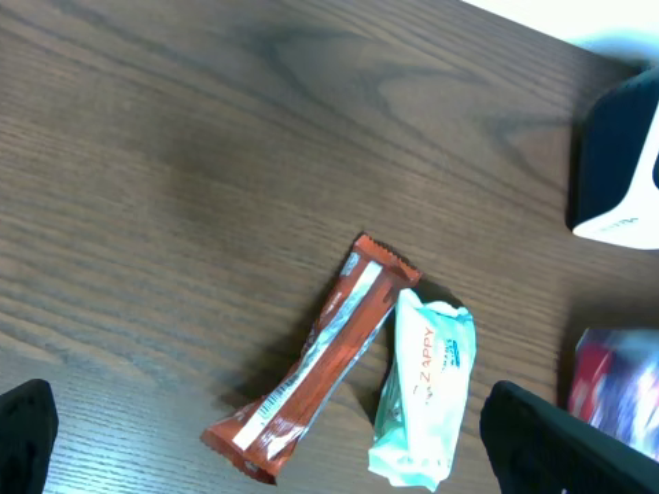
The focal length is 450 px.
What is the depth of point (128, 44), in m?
0.310
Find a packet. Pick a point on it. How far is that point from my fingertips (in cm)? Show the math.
Where the fingertips would meet: at (263, 405), depth ≈ 9.5 cm
Packet: at (254, 438), depth ≈ 25.3 cm
Forward = object depth - fingertip depth = 25.3 - 9.5 = 15.8 cm
Right of the fingertips ≈ -0.7 cm
Down from the fingertips ≈ 7.5 cm
Total distance = sqrt(forward^2 + right^2 + down^2) = sqrt(15.8^2 + (-0.7)^2 + 7.5^2) = 17.5 cm
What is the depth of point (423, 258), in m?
0.329
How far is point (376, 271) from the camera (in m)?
0.300
